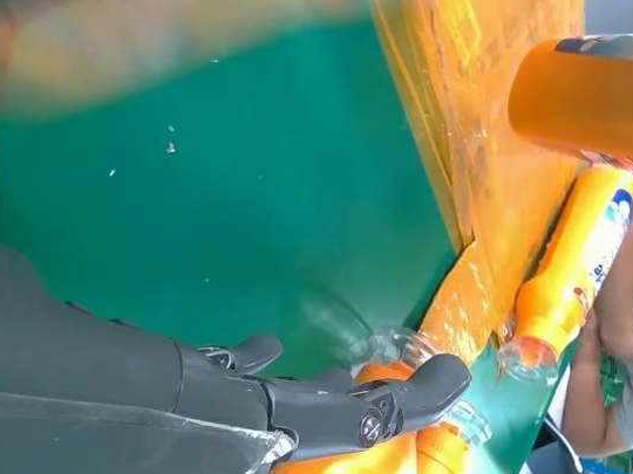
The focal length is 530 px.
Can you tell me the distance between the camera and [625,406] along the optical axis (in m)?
0.839

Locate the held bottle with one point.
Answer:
[605, 108]

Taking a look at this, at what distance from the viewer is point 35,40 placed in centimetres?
20.2

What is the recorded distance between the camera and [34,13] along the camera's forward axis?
20.0cm

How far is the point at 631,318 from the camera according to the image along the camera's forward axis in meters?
0.809

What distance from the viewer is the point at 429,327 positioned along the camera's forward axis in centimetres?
45.1
